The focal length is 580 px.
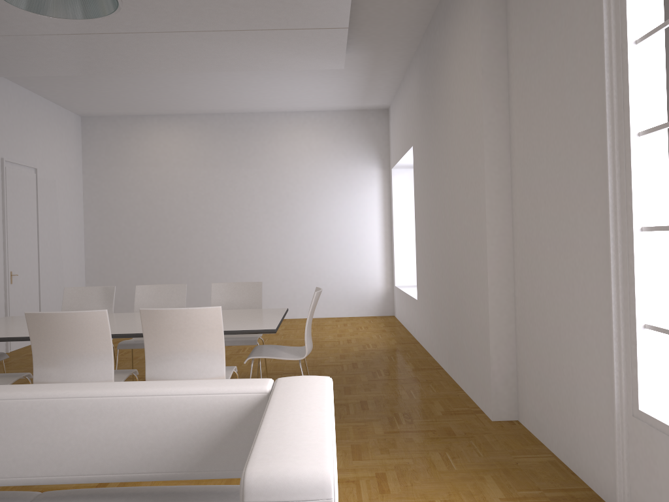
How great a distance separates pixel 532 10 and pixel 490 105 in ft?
2.27

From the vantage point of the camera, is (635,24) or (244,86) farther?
(244,86)

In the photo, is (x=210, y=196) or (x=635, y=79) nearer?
(x=635, y=79)

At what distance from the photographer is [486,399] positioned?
4.18 metres

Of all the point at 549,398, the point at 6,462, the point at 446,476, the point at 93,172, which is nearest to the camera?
the point at 6,462

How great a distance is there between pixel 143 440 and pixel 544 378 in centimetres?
260

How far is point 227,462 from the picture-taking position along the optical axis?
1687mm

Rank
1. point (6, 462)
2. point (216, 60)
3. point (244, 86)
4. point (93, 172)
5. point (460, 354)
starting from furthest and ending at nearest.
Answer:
point (93, 172) > point (244, 86) > point (216, 60) > point (460, 354) > point (6, 462)

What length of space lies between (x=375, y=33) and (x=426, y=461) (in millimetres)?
4525

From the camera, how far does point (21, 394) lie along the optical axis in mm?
1733

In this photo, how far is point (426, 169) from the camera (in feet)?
20.9

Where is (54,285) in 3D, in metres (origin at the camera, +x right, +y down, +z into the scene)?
(-4.17, 0.70, 8.63)

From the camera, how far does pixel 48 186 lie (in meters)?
8.53

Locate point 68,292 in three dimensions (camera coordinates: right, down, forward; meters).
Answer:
(-2.46, 0.50, 5.37)

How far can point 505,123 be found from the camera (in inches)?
159

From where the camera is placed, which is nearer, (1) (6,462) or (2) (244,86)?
(1) (6,462)

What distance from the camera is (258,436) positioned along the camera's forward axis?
1.30 m

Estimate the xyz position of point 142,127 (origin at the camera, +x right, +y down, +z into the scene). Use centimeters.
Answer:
(-324, -188, 976)

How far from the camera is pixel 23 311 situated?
25.2 feet

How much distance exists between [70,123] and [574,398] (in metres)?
8.76

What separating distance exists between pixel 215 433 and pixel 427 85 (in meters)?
5.13

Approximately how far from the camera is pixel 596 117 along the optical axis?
2.76 m

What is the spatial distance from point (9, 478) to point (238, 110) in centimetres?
842
